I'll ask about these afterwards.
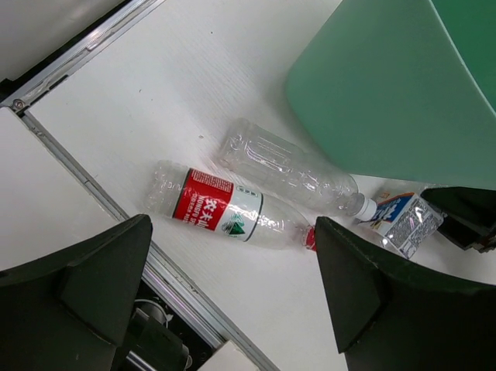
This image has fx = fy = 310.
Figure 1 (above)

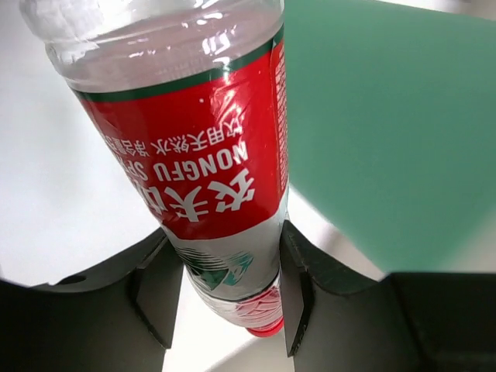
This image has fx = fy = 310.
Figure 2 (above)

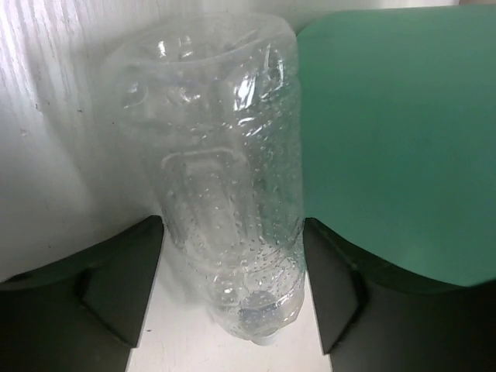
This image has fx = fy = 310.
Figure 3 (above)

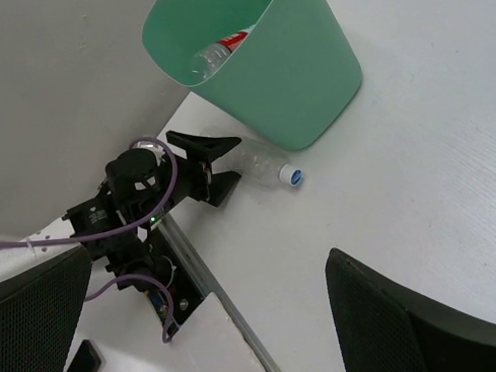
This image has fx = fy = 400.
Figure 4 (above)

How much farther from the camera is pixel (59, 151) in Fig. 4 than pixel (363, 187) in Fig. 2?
592 mm
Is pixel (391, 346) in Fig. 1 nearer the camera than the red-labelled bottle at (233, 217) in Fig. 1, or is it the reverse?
pixel (391, 346) in Fig. 1
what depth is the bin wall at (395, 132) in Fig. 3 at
136 mm
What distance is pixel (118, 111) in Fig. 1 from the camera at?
369 mm
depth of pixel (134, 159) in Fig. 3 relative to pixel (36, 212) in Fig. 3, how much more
21 mm
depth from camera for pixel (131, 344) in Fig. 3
112 mm
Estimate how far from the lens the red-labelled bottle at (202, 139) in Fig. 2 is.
74 mm
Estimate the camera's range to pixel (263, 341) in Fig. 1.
413 mm
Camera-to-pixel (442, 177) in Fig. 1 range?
240 mm
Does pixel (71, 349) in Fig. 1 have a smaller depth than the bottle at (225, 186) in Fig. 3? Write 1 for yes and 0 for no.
1
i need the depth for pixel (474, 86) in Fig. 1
154 mm
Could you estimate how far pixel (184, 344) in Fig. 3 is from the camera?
211 mm
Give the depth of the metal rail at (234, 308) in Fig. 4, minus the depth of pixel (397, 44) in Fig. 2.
446 mm
